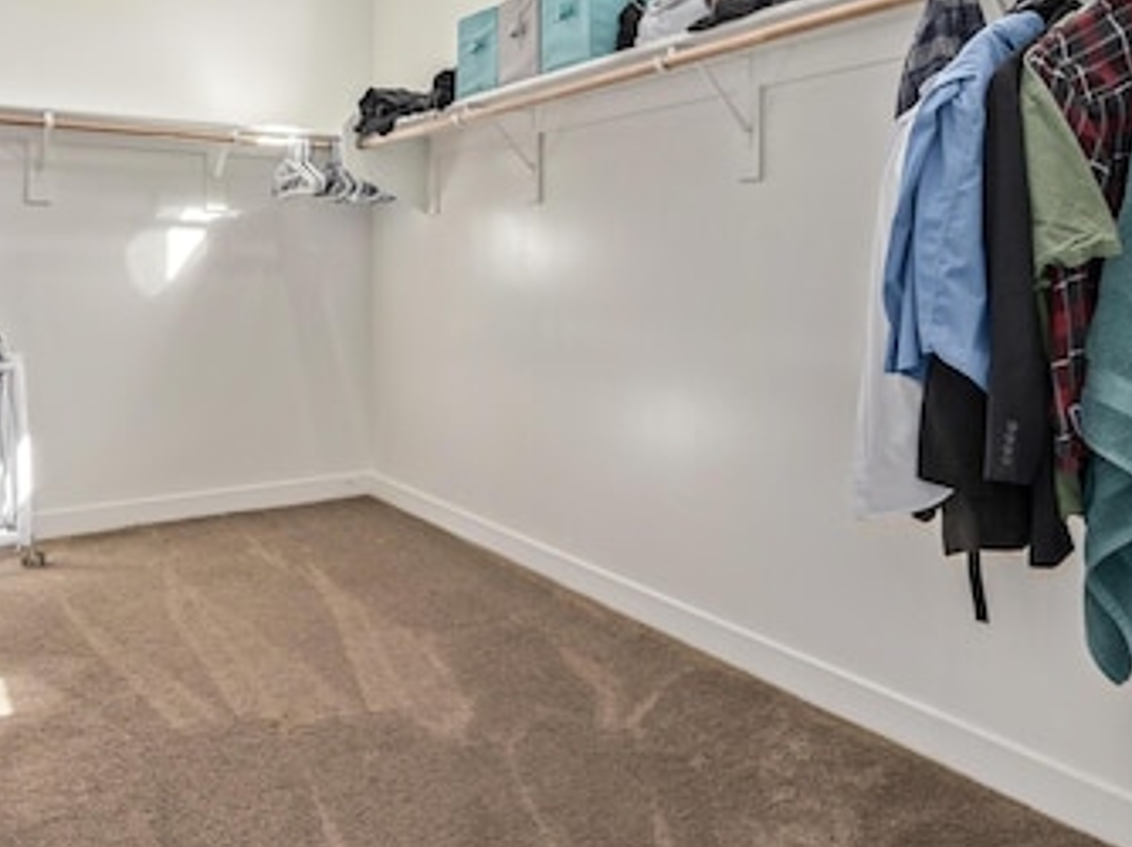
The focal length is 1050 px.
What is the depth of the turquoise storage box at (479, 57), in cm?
359.4
